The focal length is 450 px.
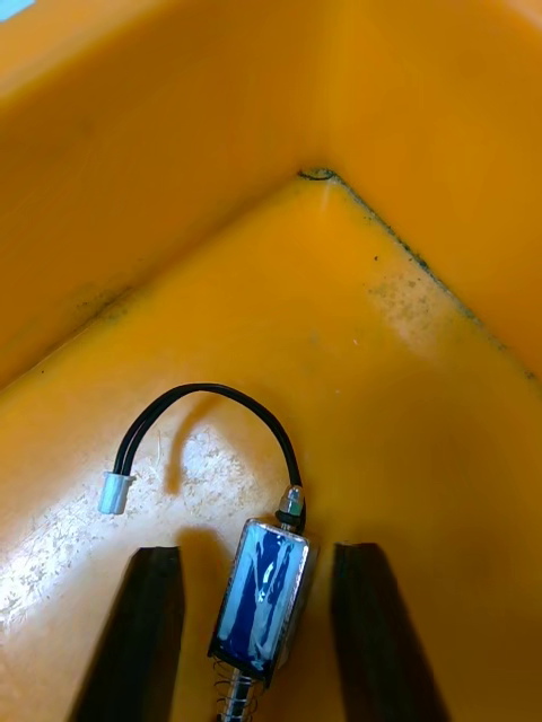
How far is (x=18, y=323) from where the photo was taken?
0.11 meters

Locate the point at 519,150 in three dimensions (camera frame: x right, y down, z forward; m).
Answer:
(0.049, -0.038, 0.083)

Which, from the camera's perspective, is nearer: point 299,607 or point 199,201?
point 299,607

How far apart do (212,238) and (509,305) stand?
0.08m

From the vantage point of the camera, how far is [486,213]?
0.327ft

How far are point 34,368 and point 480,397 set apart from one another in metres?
0.13

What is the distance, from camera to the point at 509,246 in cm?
10.0

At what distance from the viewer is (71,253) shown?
10.5 centimetres

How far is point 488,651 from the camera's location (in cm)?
10.3

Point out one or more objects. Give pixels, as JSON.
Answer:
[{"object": "black cable", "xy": [226, 394]}]

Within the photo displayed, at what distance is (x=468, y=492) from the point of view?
11.3cm

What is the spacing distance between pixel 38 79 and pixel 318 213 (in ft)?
0.28

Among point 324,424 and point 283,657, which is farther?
point 324,424

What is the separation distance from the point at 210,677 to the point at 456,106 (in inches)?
5.47

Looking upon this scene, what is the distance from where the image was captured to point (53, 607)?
0.365 feet

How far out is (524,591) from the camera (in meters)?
0.11

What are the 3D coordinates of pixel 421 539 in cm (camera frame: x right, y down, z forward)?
(4.1, 4.8, 11.0)

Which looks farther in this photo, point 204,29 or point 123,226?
point 123,226
